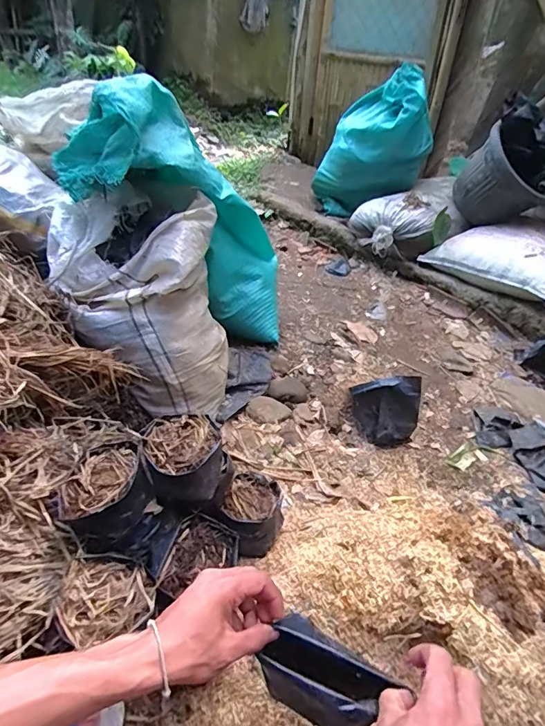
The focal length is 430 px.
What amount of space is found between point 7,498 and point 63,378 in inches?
8.54

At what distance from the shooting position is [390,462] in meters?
0.948

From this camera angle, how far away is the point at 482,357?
1.307 m

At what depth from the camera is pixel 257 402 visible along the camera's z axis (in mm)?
1034

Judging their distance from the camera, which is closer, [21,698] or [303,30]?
[21,698]

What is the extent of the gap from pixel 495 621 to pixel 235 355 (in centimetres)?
77.3

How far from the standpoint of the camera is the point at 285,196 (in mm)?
2061

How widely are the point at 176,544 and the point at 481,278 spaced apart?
1.305 m

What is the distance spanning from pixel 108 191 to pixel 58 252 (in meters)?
0.162

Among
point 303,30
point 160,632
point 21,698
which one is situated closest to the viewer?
point 21,698

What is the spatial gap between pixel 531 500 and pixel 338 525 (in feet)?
1.400

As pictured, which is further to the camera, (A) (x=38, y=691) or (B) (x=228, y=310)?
(B) (x=228, y=310)

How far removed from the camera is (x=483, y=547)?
63.1 centimetres

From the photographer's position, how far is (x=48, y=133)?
1.132 meters

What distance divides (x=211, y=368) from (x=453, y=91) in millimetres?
1815

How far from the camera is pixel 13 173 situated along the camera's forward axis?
3.377ft

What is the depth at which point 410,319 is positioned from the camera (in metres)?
1.476

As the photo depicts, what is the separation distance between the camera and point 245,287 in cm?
115.3

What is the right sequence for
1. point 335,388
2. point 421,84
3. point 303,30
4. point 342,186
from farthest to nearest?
point 303,30 > point 342,186 > point 421,84 > point 335,388

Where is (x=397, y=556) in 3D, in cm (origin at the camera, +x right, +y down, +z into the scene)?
(18.2, 28.2, 63.2)

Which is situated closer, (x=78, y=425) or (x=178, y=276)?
(x=78, y=425)

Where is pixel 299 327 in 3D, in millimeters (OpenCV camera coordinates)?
(81, -109, 1324)

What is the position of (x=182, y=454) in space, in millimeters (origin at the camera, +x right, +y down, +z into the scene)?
(-132, 135, 639)
